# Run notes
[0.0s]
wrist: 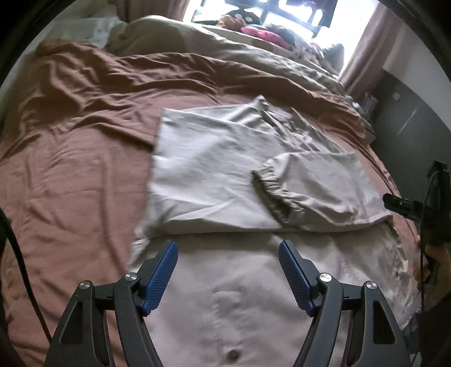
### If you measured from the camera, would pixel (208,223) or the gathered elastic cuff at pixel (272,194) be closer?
Pixel (208,223).

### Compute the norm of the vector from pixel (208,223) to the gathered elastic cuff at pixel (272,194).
11.5 cm.

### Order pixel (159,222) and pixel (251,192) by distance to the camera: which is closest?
Pixel (159,222).

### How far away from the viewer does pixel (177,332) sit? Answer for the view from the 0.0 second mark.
13.6 cm.

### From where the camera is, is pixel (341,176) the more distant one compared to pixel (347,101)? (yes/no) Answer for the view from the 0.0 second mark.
No.

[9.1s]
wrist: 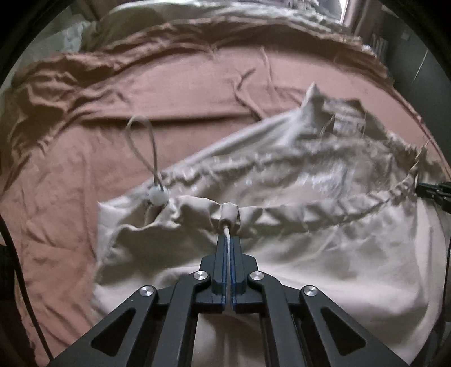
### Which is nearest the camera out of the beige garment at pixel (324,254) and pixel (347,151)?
The beige garment at pixel (324,254).

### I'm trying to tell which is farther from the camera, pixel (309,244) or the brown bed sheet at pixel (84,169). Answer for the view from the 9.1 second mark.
The brown bed sheet at pixel (84,169).

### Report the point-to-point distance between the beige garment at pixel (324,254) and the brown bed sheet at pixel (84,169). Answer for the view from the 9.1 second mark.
29.1 cm.

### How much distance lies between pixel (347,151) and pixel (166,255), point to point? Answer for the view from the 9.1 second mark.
22.8 cm.

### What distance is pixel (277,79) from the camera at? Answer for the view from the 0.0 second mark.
53.6 cm.

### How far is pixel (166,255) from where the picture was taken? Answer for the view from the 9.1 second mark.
12.0 cm.

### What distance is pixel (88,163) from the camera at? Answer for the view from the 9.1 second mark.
17.8 cm.

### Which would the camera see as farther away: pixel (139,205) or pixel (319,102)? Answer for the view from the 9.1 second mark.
Pixel (319,102).

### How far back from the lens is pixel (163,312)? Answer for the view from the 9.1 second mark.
6.0 cm.

